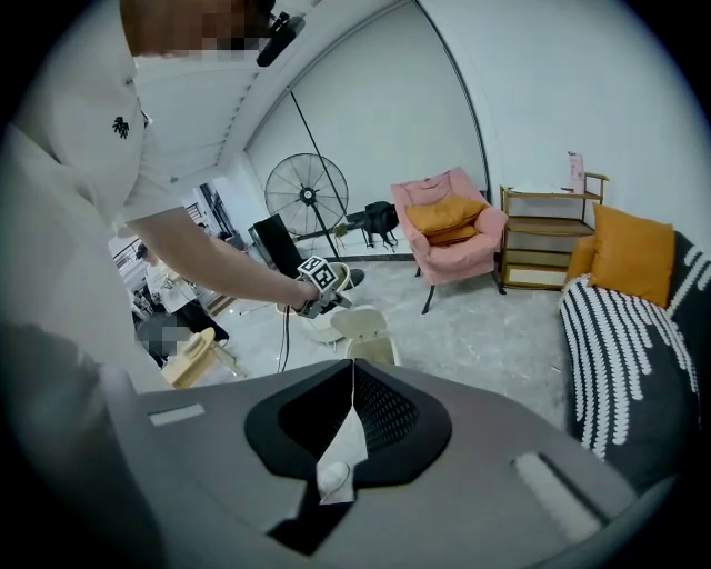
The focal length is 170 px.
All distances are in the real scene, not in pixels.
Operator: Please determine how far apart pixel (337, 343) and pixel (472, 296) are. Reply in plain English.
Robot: It's about 4 ft.
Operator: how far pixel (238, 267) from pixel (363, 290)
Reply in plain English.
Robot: Around 5 ft, point to point.
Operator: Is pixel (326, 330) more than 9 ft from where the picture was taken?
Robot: No
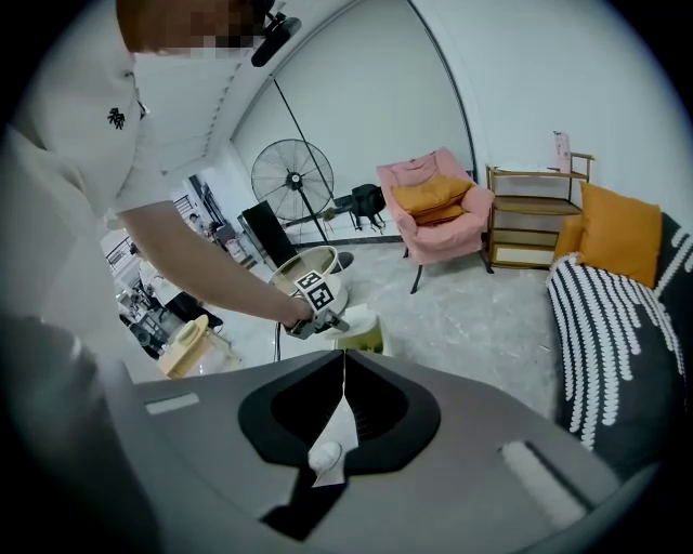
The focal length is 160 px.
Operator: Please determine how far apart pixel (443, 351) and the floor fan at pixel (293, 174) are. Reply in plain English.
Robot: It's about 6 ft.
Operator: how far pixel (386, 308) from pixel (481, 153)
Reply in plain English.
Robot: Around 4 ft, point to point.
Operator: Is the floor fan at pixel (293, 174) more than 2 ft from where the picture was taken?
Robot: Yes
